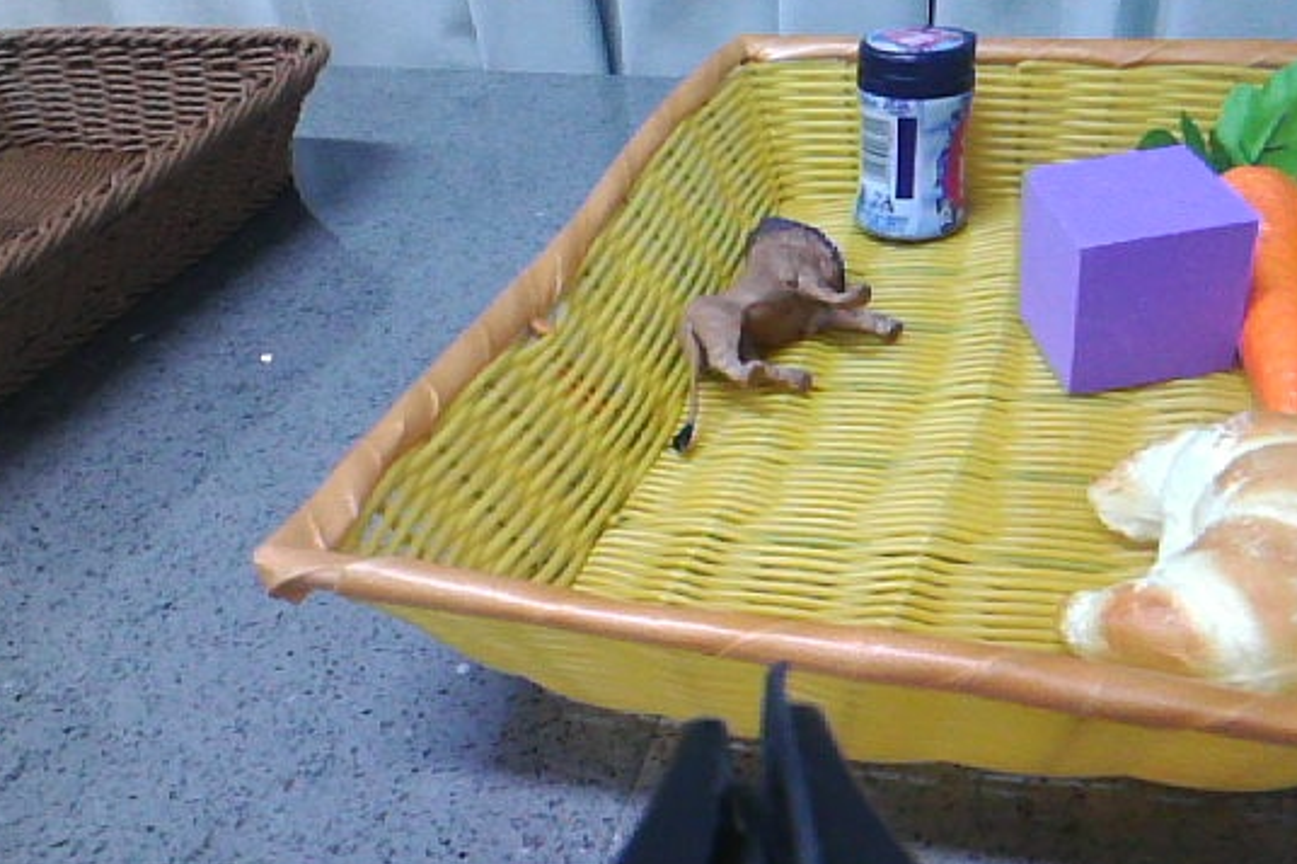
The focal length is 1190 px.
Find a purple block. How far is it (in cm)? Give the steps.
Location: (1136, 240)
Opposite edges: (1020, 282), (1251, 254)
Apparent size = √((1251 - 1020)² + (282 - 254)²) = 233 px
Physical size ≈ 8.0 cm
Depth = focal length · physical size / apparent size = 1190 · 8.0 / 233 = 40.9 cm
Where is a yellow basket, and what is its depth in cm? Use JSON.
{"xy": [882, 531], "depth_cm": 36.2}
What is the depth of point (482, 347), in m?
0.359
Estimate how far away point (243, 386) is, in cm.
47.3
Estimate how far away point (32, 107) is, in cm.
64.9
